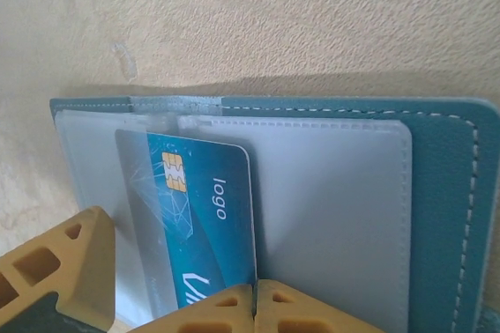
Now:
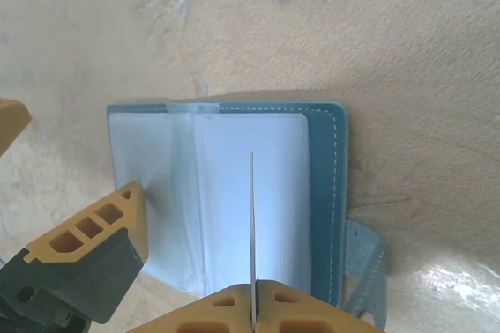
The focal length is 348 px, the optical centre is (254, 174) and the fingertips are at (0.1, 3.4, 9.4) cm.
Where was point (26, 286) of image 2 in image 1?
out of view
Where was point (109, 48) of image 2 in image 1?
[13, 10]
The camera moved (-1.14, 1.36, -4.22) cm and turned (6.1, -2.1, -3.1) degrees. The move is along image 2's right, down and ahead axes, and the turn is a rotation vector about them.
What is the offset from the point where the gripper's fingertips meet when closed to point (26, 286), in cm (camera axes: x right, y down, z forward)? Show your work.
Match in image 1: out of view, so can't triangulate
Depth by eye ≈ 12.7 cm
Right of the camera = (x - centre x) · depth / focal length = (26 - 254) · 12.7 / 348 = -8.3 cm
Down from the camera = (y - centre y) · depth / focal length = (286 - 174) · 12.7 / 348 = 4.1 cm
From the fingertips = (right, down, depth) - fingertips = (-8.3, 4.1, 12.7) - (0.1, 3.4, 9.4) = (-8.4, 0.7, 3.3) cm
Between the fingers? no
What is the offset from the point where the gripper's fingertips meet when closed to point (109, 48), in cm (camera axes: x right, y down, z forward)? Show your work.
Match in image 1: (13, 10)
Lens distortion: small
Corrected for the turn = (13, 10) rotated by (-6.1, 2.1, 3.1) degrees = (49, 45)
Shift in x = 49 - 109 = -60 px
Pixels from centre = 49 - 254 = -205 px
Depth = (focal length · move right - pixels from centre · move ahead) / shift = (348 · (-1.14) - (-205) · (-4.22)) / (-60) = (-396.72 - 865.1) / (-60) = -1261.82 / (-60) = 21.0 cm
Right of the camera = (x - centre x) · depth / focal length = (109 - 254) · 21.0 / 348 = -8.8 cm
Down from the camera = (y - centre y) · depth / focal length = (48 - 174) · 21.0 / 348 = -7.6 cm
From the fingertips = (right, down, depth) - fingertips = (-8.8, -7.6, 21.0) - (0.1, 3.4, 9.4) = (-8.9, -11.0, 11.6) cm
Between the fingers? no
